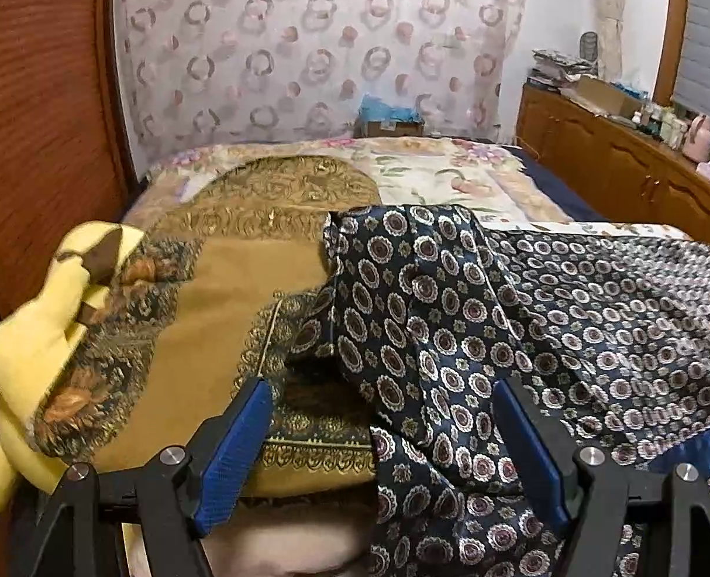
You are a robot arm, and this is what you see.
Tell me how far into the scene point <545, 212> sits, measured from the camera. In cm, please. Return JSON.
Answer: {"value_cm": 91.1}
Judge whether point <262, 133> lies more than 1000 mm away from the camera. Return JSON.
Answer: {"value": true}
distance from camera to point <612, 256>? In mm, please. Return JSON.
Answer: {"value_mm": 310}
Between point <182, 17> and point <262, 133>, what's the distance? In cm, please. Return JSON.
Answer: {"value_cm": 80.8}
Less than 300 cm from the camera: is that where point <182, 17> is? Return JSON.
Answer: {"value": true}
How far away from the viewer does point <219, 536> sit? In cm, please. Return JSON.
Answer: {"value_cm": 12.0}
